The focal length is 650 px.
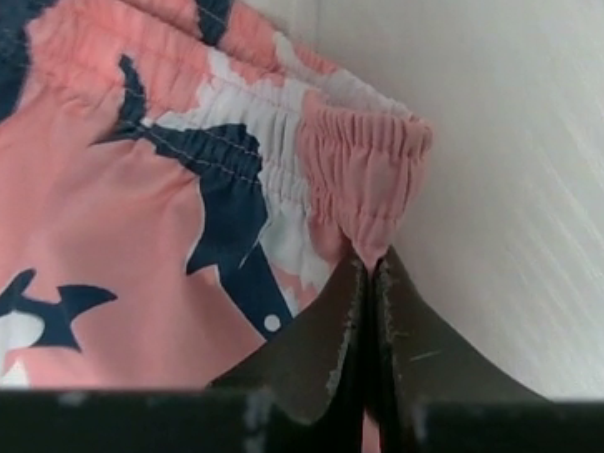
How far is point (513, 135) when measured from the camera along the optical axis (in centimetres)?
16.2

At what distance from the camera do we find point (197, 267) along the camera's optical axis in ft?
0.614

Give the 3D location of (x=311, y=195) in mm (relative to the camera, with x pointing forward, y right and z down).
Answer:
(170, 3, -8)

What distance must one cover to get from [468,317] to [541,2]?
8.3cm

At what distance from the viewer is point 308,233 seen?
0.172 metres

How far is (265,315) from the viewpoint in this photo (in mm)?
177

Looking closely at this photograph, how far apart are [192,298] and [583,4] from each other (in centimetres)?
12.8

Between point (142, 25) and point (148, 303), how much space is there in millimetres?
79

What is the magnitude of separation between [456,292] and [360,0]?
8.2 cm

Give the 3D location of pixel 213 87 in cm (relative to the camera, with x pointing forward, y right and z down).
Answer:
(18.2, -2.4, -3.8)

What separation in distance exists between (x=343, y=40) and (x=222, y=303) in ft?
0.258

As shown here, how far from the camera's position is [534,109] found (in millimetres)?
158

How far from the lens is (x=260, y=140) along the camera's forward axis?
0.176 metres

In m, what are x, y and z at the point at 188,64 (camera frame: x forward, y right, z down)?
(0.185, -0.031, -0.045)

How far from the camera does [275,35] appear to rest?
0.177 m

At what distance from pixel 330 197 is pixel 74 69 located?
3.57 inches

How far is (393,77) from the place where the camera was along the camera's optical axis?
0.559ft

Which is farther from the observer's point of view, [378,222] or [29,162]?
[29,162]

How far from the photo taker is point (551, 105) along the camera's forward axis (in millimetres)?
157
